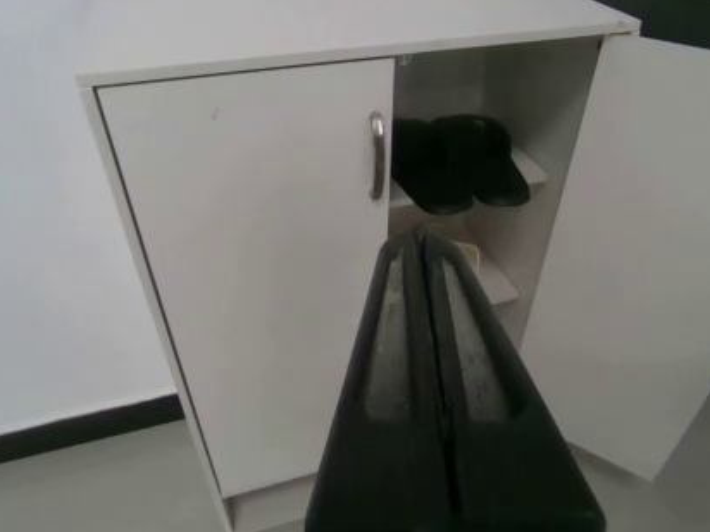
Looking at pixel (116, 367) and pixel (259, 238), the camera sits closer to pixel (259, 238).
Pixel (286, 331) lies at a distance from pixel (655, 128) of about 416 mm.
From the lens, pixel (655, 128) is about 531 mm away.
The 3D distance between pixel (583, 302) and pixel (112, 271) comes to 629 mm.
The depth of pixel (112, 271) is 789 mm.
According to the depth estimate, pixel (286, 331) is 586 mm from the camera.
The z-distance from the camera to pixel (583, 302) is 692 mm.
